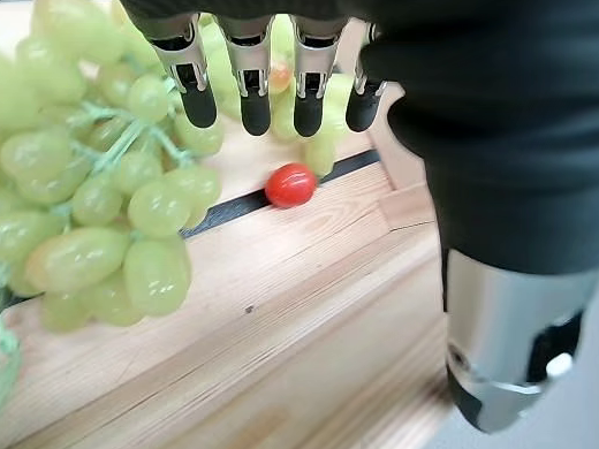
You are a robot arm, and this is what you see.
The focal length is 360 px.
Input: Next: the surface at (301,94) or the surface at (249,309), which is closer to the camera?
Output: surface at (301,94)
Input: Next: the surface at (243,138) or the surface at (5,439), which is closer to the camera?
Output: surface at (5,439)
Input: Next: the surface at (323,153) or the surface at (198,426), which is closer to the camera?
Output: surface at (198,426)
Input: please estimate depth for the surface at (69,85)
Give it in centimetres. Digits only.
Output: 14.1
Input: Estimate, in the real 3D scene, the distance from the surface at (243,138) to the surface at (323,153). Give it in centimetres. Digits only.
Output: 5.4
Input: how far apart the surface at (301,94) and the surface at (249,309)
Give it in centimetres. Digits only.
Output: 12.8
